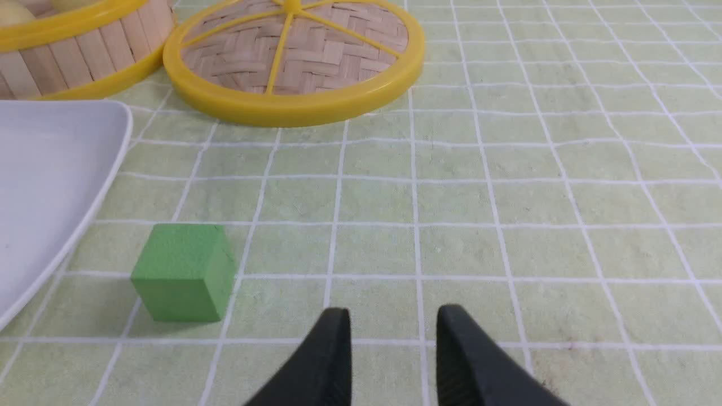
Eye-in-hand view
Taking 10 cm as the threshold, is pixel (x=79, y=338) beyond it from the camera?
yes
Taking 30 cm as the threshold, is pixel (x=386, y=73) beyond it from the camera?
yes
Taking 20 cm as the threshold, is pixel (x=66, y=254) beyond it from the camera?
yes
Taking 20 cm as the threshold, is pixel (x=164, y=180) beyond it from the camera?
yes
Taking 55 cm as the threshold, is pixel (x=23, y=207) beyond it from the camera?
no
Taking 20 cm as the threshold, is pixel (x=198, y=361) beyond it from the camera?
yes
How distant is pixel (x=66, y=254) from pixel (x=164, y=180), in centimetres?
9
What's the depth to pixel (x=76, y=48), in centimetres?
38
